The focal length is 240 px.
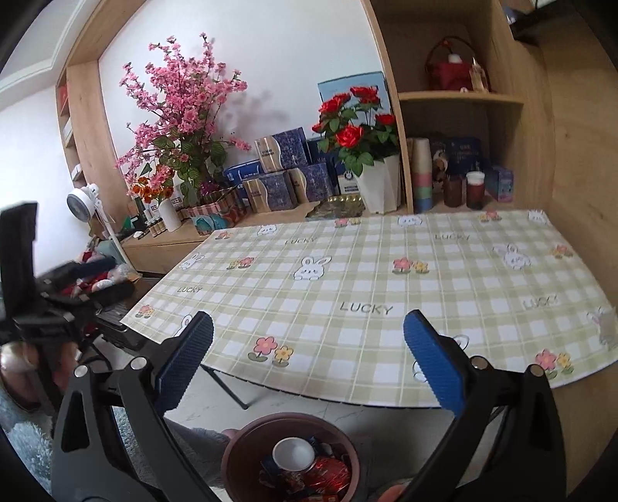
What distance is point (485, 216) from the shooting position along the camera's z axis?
1.782ft

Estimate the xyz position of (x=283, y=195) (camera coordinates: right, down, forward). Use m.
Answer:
(-0.111, -0.220, 1.001)

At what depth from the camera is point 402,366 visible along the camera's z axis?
0.284m

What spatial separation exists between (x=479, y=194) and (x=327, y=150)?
513 mm

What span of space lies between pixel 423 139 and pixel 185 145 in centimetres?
105.0

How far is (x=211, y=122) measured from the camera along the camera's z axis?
1.007 metres

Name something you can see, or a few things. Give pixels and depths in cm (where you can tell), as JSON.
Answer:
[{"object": "cup", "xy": [294, 455]}, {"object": "bench", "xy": [386, 278], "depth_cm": 45.3}, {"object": "bin", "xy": [247, 444], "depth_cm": 36.2}]

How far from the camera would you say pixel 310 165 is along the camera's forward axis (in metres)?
0.939

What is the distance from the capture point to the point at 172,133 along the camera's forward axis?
97.0cm

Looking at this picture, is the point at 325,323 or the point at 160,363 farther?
the point at 325,323

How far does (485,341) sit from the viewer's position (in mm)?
263

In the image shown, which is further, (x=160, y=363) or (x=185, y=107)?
(x=185, y=107)

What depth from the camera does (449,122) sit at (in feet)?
2.475

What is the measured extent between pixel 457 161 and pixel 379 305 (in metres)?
0.752

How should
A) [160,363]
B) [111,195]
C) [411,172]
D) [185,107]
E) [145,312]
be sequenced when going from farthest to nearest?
1. [111,195]
2. [185,107]
3. [411,172]
4. [145,312]
5. [160,363]

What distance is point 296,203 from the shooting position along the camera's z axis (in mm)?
1045

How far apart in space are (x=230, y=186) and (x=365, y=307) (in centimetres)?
105.4

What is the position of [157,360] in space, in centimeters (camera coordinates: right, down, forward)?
(-5.8, 4.3, 7.0)
